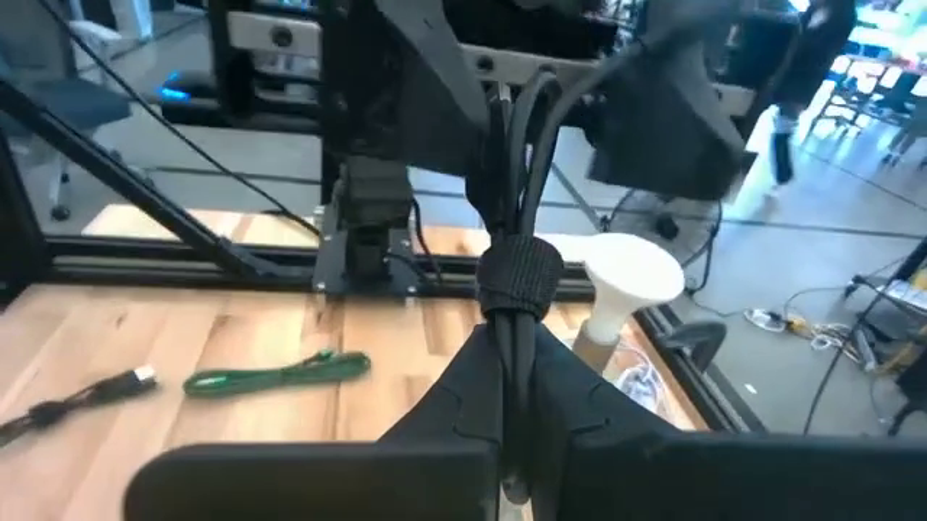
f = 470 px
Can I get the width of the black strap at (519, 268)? I'd estimate 1.8 cm.
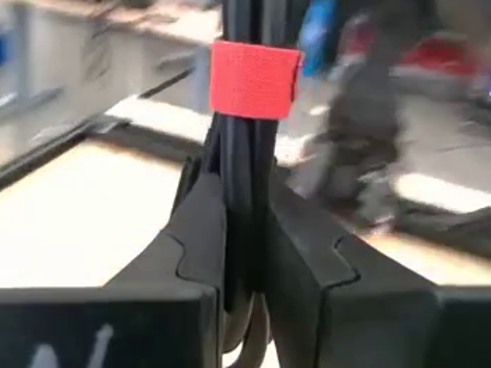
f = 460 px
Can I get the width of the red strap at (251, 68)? I'd estimate 1.5 cm.
